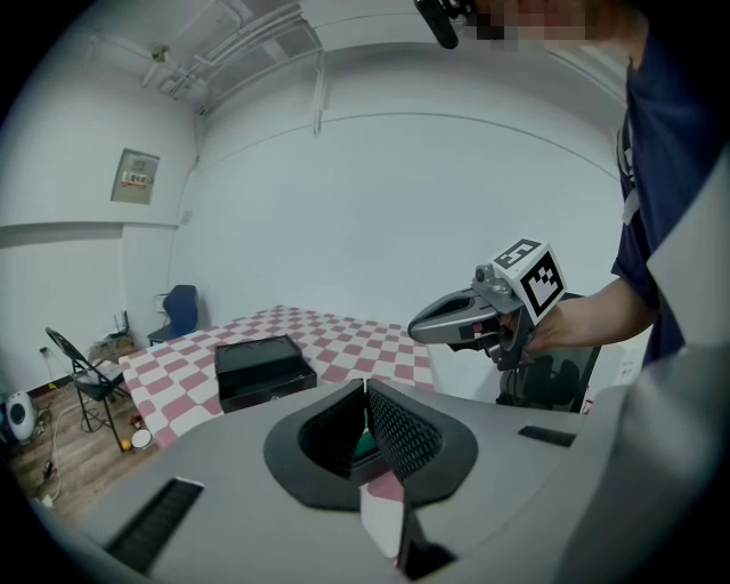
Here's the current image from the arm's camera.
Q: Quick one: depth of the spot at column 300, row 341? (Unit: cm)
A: 70.8 cm
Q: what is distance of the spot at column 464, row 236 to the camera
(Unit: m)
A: 0.859 m
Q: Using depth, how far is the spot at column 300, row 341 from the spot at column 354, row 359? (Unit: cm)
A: 26.1 cm
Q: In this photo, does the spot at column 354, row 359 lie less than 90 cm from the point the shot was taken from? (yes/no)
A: yes
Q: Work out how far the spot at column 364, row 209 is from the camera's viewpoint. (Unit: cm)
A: 96.6 cm
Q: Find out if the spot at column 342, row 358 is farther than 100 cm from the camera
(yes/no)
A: no
